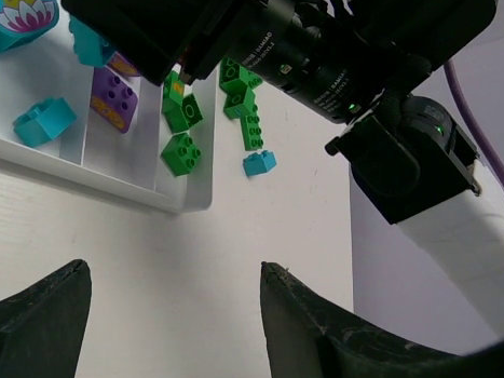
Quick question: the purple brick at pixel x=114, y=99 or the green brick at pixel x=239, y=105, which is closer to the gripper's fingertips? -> the purple brick
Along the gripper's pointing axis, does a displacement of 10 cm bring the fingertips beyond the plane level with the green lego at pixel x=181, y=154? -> nope
